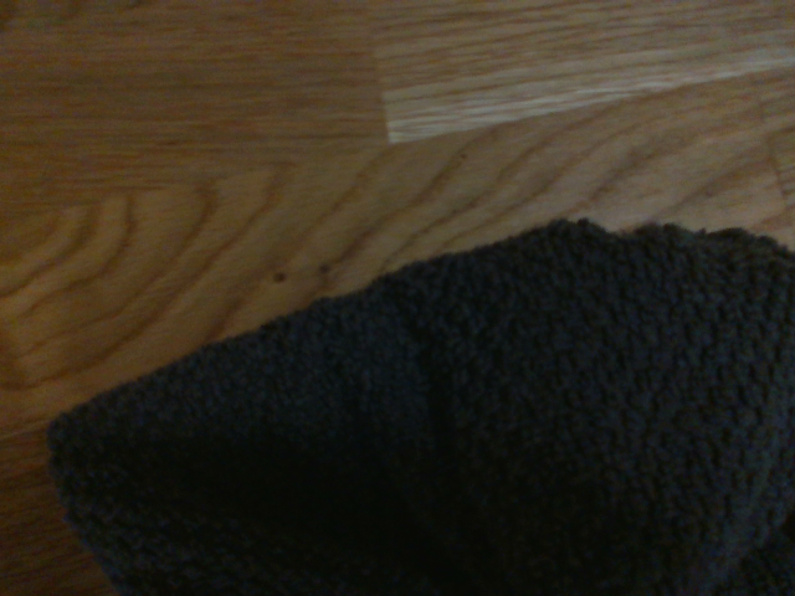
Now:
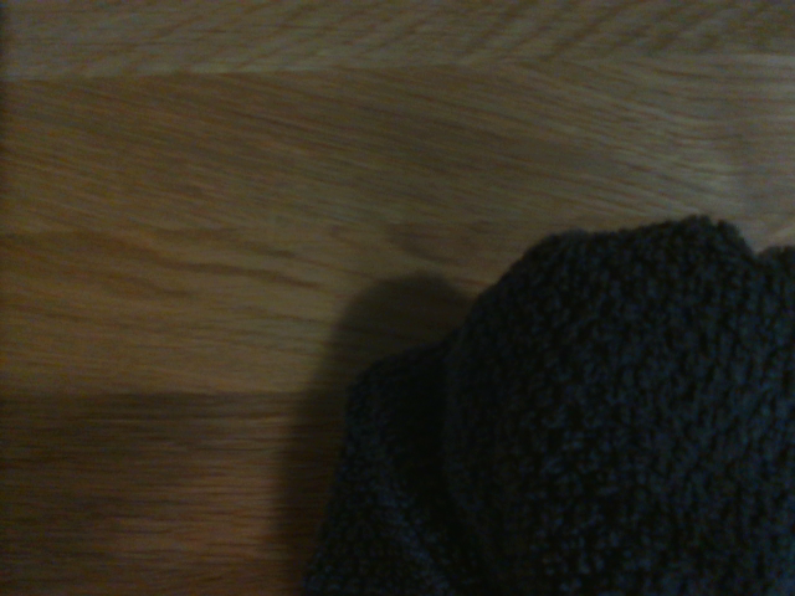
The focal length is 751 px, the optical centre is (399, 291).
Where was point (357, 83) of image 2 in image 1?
out of view
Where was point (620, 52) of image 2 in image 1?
out of view
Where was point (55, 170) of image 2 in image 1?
out of view
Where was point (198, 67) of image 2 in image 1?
out of view
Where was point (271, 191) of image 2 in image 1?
out of view
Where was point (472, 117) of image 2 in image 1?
out of view
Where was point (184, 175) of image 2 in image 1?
out of view
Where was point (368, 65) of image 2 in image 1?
out of view
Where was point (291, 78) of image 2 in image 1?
out of view
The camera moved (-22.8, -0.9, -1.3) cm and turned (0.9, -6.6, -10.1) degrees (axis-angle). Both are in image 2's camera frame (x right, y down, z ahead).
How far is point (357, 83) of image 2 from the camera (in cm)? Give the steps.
In image 1: out of view, so can't triangulate
Estimated depth ~ 23.9 cm
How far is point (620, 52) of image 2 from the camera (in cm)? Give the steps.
In image 1: out of view, so can't triangulate
Estimated depth ~ 23.6 cm
